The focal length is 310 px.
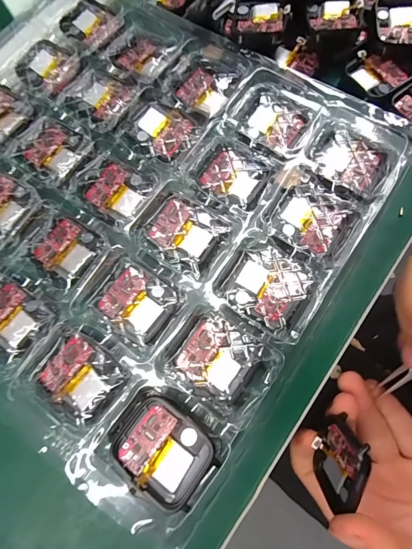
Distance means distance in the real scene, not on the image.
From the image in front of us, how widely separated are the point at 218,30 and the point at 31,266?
20.3cm

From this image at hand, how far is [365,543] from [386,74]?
0.28m

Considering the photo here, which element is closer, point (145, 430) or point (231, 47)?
point (145, 430)

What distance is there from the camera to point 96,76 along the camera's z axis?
220 mm

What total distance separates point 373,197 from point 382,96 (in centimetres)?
8.0

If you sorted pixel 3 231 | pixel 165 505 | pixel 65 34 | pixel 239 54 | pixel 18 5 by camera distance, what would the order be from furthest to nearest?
1. pixel 18 5
2. pixel 65 34
3. pixel 239 54
4. pixel 3 231
5. pixel 165 505

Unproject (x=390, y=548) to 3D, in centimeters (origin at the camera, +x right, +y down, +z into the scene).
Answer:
(8.7, 12.9, 14.8)

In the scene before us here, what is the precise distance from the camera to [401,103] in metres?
0.21

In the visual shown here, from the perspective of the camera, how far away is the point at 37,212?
0.19 m

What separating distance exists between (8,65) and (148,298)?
0.20m

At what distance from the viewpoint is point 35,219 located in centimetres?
19.1

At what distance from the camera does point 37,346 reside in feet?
0.56

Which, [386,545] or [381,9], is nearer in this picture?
[386,545]

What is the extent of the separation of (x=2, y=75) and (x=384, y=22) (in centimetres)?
27.3

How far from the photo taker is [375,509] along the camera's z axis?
0.645 ft

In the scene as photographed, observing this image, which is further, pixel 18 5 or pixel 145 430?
pixel 18 5

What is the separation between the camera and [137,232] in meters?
0.18

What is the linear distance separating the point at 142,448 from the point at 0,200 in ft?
0.55

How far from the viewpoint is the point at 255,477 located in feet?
0.54

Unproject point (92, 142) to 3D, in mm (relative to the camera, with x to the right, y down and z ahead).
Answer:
(-73, -85, 203)

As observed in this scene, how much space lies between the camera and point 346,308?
0.18 metres

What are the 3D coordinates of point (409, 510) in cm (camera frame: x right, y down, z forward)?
(12.5, 14.5, 19.3)

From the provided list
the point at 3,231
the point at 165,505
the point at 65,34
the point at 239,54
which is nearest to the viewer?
the point at 165,505
